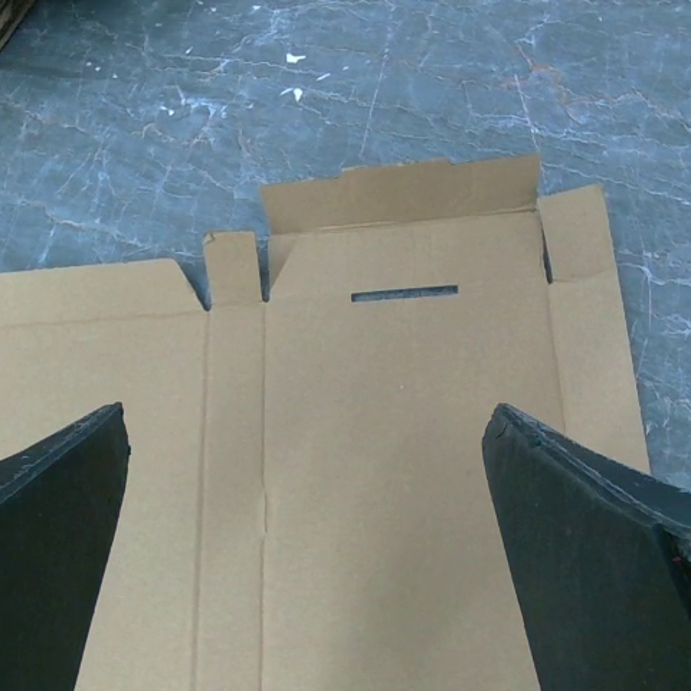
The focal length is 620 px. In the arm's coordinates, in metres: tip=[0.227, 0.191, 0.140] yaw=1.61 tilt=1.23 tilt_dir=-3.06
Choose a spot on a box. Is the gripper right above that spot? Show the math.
Box: at (307, 572)
Spot straight below the gripper: (346, 485)
Error right in the picture: about -0.017 m
Error up in the picture: about -0.036 m
Picture right, in the arm's axes = (cos(yaw), sin(yaw)) = (cos(1.61), sin(1.61)) = (-0.039, 0.999)
Picture up, in the arm's axes = (-sin(yaw), cos(yaw)) = (-0.999, -0.039)
Move = error right * picture right + error up * picture up = -0.017 * (-0.039, 0.999) + (-0.036) * (-0.999, -0.039) = (0.037, -0.016) m
Target = tip + move = (0.227, 0.191) + (0.037, -0.016) = (0.264, 0.175) m
Length of the move = sqrt(0.037^2 + (-0.016)^2) = 0.040 m
Lined up (within 0.02 m)? 0.040 >= 0.02, so no
